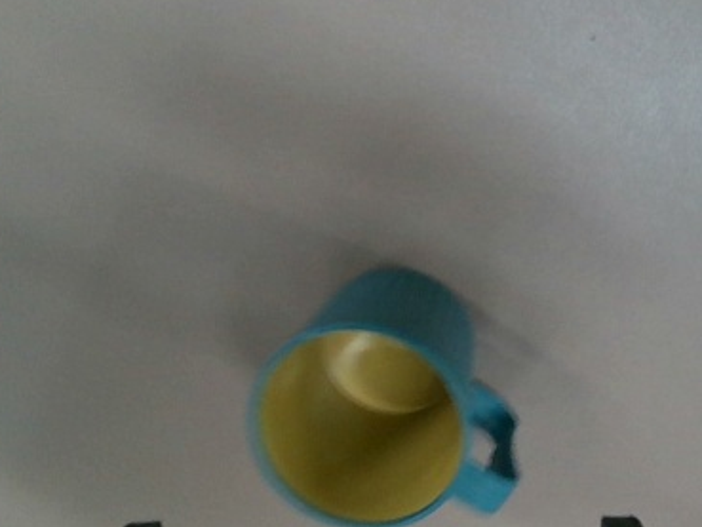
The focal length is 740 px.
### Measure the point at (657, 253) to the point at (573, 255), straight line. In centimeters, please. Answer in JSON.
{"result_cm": 3.7}

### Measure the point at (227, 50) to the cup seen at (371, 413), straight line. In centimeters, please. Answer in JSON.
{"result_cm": 17.9}

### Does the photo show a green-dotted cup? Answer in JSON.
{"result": false}

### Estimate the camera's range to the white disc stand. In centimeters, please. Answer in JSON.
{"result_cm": null}

